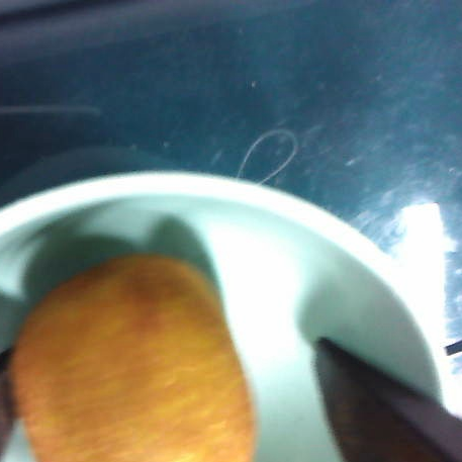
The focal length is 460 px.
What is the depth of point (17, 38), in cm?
12.8
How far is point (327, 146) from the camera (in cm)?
15.4
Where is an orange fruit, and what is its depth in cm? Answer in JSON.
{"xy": [129, 386], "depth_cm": 9.7}
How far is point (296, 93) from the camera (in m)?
0.148
